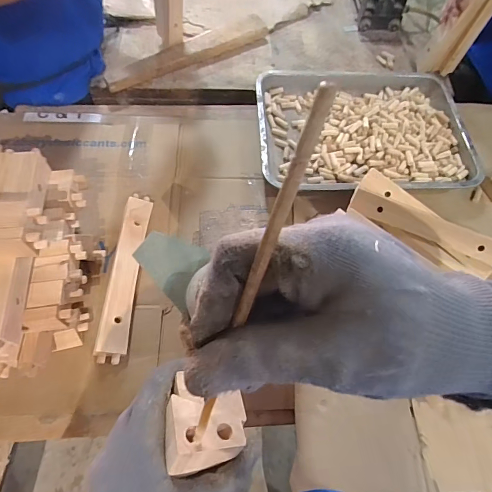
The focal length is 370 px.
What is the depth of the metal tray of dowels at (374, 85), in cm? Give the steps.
Opposite edges: (258, 137), (470, 137)
Real size ≈ 41.0 cm
Size in pixels = 470 − 258 = 212 px
Depth = focal length × real size / size in pixels = 370 × 41.0 / 212 = 71.6 cm
